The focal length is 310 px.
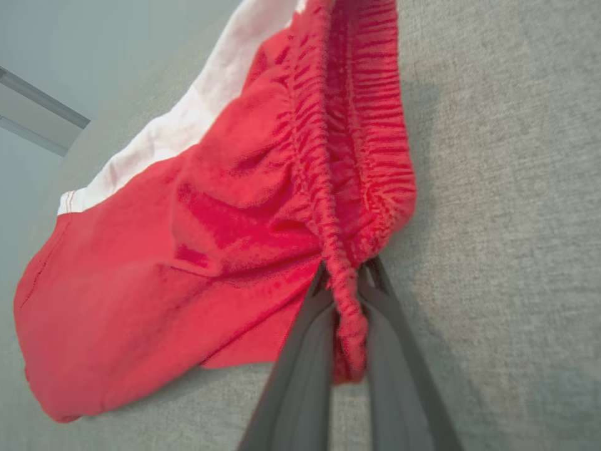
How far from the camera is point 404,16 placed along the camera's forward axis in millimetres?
145

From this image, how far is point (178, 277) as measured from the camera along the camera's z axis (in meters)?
0.149

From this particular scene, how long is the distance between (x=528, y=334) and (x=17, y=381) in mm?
392

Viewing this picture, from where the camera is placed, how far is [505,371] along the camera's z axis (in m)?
0.072

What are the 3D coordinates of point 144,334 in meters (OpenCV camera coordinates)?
(-0.074, 0.052, 0.155)

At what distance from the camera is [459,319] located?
3.27 inches

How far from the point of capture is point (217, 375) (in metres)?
0.144

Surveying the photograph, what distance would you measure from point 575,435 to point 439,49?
14.0 centimetres

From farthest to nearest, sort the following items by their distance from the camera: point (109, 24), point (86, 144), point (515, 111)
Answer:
point (109, 24)
point (86, 144)
point (515, 111)

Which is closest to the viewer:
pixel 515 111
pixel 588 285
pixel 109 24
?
pixel 588 285

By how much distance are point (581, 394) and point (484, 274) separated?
35 mm

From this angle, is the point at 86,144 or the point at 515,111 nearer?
the point at 515,111

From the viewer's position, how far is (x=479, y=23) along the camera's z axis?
0.382 ft

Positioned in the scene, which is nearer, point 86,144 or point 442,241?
point 442,241

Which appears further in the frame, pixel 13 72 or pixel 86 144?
pixel 13 72

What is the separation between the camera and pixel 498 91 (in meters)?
0.100

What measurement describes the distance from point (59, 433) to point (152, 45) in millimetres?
694

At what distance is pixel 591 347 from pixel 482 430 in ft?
0.110

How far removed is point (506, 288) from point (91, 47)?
87.8 centimetres

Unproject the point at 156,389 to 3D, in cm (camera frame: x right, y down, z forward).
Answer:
(-7.0, 8.0, 15.8)

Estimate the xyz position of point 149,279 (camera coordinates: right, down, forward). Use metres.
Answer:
(-0.071, 0.026, 0.153)

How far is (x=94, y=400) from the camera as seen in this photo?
17.4 centimetres

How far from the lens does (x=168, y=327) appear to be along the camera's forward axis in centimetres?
15.2
